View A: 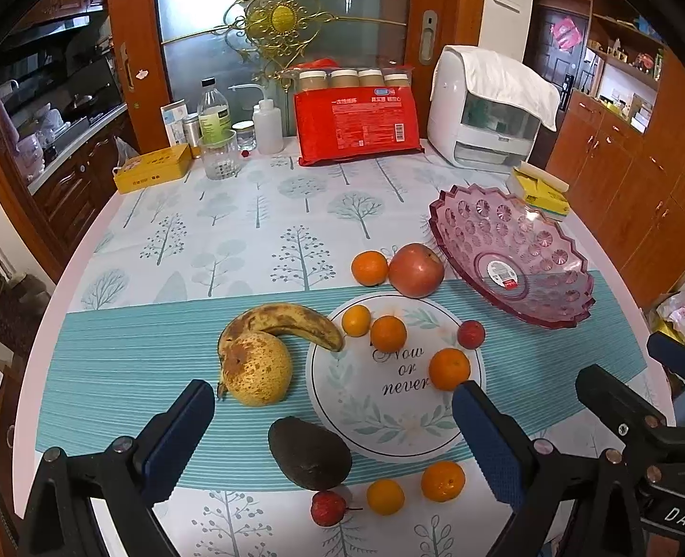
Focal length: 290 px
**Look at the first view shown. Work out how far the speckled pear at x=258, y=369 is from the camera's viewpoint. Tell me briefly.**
234 mm from the camera.

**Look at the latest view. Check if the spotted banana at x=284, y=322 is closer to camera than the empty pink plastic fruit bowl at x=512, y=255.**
yep

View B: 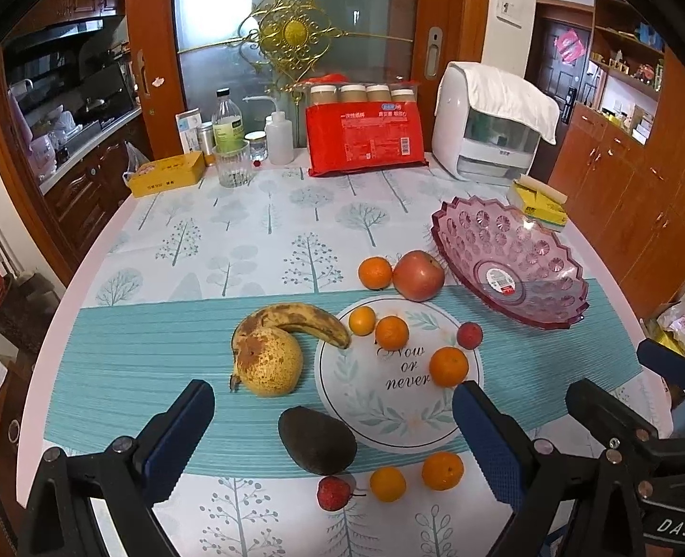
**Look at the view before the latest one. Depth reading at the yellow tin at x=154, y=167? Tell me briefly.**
517 mm, roughly.

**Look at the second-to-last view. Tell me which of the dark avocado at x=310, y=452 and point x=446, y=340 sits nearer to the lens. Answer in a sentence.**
The dark avocado at x=310, y=452 is nearer the lens.

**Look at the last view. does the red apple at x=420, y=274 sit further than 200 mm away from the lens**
yep

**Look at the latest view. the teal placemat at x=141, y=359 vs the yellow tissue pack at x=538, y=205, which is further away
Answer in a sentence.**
That's the yellow tissue pack.

